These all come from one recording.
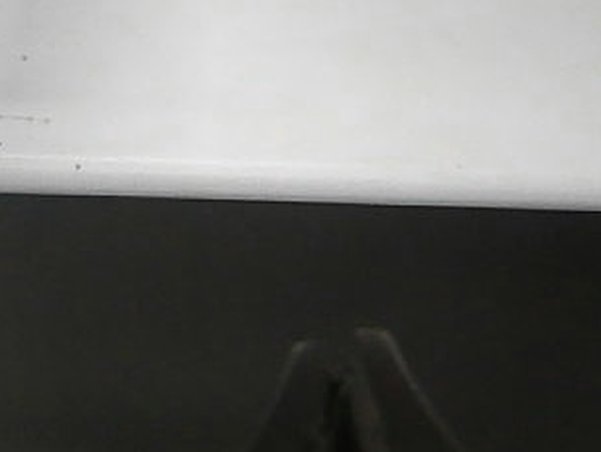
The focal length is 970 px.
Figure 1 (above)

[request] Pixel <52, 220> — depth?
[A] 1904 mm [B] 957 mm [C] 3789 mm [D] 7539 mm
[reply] B
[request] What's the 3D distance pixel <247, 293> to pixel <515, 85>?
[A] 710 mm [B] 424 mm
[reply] A
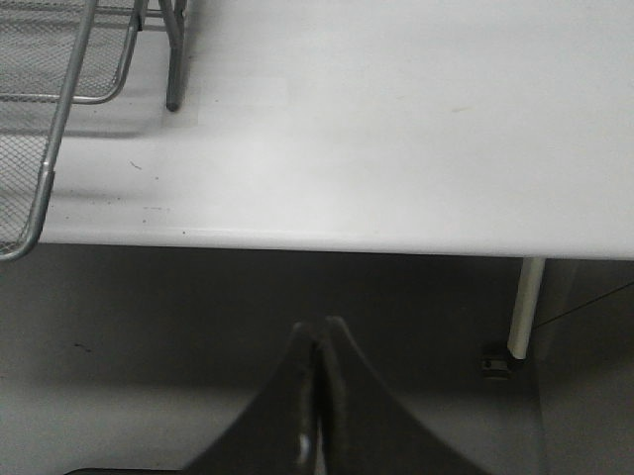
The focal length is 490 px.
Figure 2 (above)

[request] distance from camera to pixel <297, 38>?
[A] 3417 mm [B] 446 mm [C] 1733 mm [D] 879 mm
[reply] B
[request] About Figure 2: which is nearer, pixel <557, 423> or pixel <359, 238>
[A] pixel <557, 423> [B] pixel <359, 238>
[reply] B
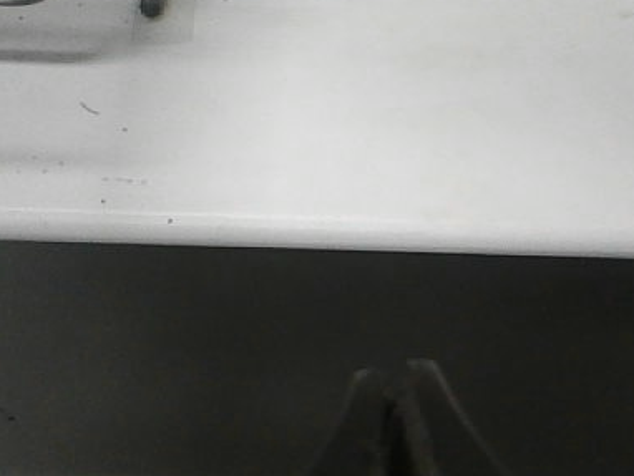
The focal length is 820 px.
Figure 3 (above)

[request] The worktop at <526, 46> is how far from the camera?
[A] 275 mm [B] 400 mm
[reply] B
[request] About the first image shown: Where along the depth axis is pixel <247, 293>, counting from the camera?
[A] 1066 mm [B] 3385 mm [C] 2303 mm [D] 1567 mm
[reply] A
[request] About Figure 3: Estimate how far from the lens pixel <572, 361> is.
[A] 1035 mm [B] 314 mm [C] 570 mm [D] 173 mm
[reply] A
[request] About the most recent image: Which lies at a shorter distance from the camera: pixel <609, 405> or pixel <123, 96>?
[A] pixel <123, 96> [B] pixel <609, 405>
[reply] A
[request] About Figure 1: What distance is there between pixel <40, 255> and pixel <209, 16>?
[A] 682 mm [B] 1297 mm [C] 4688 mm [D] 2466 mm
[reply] A
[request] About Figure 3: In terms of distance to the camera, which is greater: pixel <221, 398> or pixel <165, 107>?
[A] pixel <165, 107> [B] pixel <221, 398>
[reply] B
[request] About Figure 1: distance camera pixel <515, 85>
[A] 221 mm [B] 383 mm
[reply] B
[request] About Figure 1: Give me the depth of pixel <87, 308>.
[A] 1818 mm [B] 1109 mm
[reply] B
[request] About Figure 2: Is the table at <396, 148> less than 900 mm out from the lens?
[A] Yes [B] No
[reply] A
